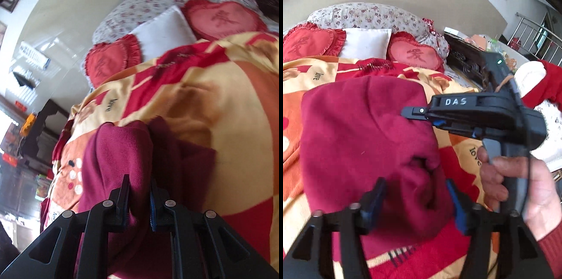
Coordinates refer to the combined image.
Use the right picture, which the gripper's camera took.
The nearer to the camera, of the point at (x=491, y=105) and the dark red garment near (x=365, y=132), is the point at (x=491, y=105).
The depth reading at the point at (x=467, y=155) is 31.5 cm.
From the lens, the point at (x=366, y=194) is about 9.0 cm away.
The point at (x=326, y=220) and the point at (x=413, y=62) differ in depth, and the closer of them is the point at (x=326, y=220).
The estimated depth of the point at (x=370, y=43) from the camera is 53.9 cm.
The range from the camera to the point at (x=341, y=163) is 11.9 cm.
